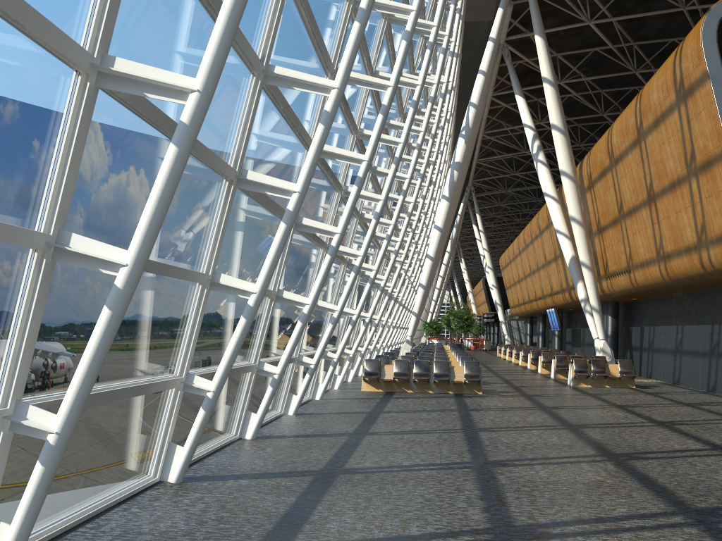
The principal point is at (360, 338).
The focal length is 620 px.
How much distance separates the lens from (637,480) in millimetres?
7041

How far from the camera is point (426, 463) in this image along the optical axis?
7727 mm

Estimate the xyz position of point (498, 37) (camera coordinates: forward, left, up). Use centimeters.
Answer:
(2183, -482, 1055)

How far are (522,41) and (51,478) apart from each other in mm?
34638

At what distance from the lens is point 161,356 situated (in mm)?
6059

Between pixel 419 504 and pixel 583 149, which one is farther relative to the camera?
pixel 583 149

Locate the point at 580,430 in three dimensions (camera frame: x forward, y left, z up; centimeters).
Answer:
(1065, -376, -158)

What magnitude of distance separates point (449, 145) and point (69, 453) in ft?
83.0

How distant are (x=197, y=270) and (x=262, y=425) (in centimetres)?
479

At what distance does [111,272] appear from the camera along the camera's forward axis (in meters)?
3.84

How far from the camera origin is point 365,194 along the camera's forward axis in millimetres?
11785

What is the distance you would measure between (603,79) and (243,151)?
129 ft

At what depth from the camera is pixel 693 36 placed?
12.8 meters

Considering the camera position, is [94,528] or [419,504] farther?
[419,504]

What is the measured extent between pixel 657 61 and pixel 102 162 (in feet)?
134

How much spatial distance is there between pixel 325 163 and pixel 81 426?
6.36 meters

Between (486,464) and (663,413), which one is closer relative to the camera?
(486,464)

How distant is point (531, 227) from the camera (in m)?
34.8

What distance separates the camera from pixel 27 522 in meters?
3.88

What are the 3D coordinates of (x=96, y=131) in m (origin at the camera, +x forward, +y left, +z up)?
(4.12, 1.75, 1.37)

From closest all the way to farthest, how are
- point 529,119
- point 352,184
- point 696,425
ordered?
point 696,425, point 352,184, point 529,119

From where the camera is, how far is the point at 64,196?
152 inches

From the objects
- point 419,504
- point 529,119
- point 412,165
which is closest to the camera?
point 419,504
